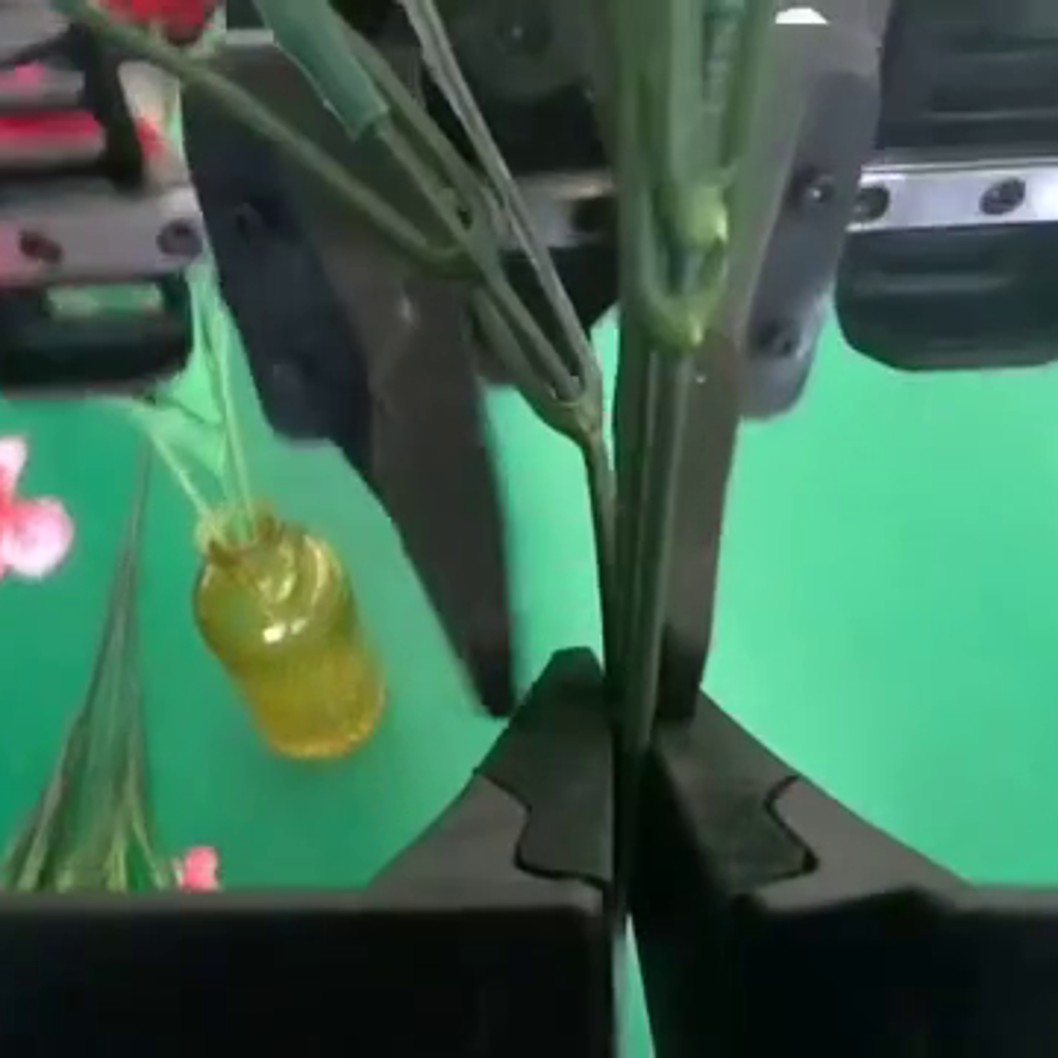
Query: will need to grip the yellow vase, how wide is it
Round it.
Result: 6cm
Query: Could you estimate how far the yellow vase is from the camera? Round it.
Result: 37cm
